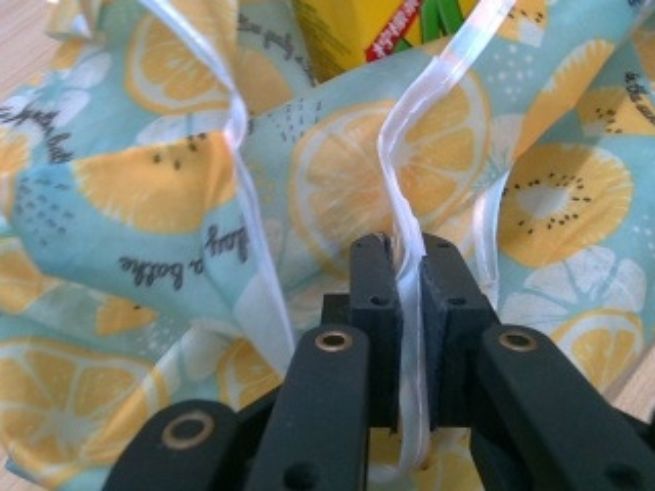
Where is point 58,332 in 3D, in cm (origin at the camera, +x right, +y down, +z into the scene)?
(-7.5, 2.4, 12.9)

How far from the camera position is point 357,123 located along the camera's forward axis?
0.100 metres

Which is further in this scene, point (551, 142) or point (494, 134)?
point (551, 142)

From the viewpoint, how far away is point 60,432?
0.395ft

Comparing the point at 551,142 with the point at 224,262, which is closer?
the point at 224,262

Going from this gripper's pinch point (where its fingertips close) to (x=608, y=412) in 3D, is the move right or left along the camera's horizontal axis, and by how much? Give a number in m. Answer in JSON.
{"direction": "right", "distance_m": 0.018}

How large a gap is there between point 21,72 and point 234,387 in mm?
274

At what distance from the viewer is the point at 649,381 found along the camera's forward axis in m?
0.123

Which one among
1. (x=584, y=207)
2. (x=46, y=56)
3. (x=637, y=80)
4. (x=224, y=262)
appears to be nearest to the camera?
(x=224, y=262)

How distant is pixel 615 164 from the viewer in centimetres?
14.9

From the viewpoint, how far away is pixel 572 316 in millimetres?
125

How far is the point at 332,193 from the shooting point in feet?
0.358

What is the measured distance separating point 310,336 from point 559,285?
0.095 metres

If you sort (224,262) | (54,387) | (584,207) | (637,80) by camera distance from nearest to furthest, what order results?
1. (224,262)
2. (54,387)
3. (584,207)
4. (637,80)

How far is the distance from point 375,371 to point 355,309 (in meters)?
0.012

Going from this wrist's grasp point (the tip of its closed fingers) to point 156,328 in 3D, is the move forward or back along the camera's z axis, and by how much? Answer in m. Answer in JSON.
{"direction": "forward", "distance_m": 0.020}

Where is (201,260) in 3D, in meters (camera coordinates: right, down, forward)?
(-0.029, 0.004, 0.105)

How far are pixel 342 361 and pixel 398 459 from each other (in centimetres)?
3.7

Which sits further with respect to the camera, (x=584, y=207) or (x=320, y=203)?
(x=584, y=207)

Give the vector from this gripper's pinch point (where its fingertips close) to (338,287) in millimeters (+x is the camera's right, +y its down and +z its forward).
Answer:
(-13, 4, 6)

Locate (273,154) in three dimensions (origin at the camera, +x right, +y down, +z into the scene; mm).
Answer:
(-12, -21, 103)

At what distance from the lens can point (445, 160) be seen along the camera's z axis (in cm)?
11.4

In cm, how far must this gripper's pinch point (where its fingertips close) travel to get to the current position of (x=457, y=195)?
2.9

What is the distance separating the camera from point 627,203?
0.456 feet

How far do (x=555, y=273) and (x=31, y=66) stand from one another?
32.3 cm

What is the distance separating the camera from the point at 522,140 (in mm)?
133

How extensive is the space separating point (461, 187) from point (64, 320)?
116 mm
